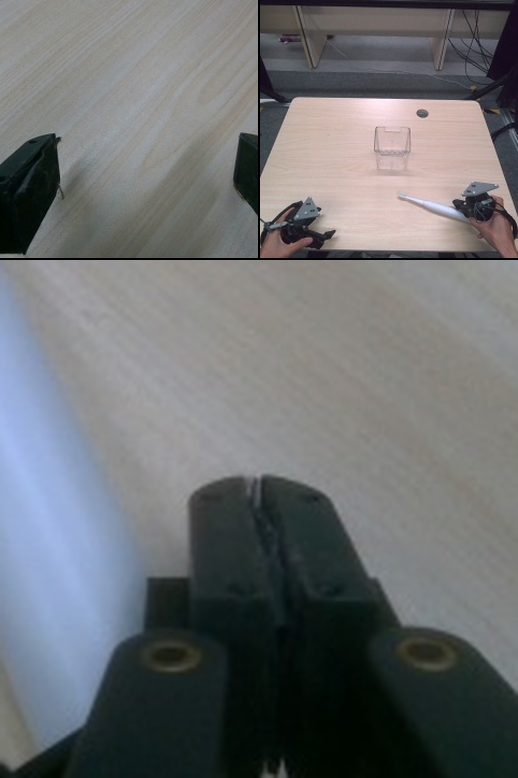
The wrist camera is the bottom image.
Given the spot at (125,706) and the spot at (132,519), return the one farther from the camera. Answer in JSON. -> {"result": "spot at (132,519)"}
Which is the closer of the two, the spot at (335,552) or the spot at (282,402)? Answer in JSON. -> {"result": "spot at (335,552)"}
Could you estimate how far the spot at (219,562) is from the camera (inches)? Answer in JSON. -> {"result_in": 3.3}
Quick one: depth of the spot at (255,462) (inches)? Answer in JSON. -> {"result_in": 5.3}
Estimate the distance between the camera and the spot at (485,735). Use inches. Answer in JSON. -> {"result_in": 2.5}
What is the Euclidean distance between the spot at (255,462) and the spot at (485,735) (inches)? Answer in JSON. -> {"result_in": 3.2}
How much distance lies between the spot at (132,519) and the spot at (125,706), point to point (inches)? Answer in JSON. -> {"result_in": 2.7}
